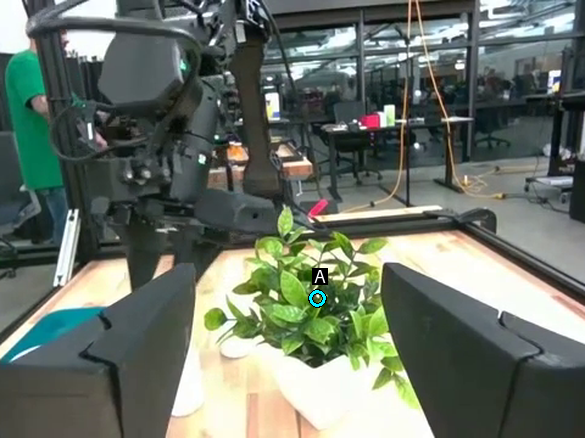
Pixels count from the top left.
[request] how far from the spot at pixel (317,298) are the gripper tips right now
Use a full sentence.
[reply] Measured from the fingertips, the spot at pixel (317,298) is 20.8 centimeters away.
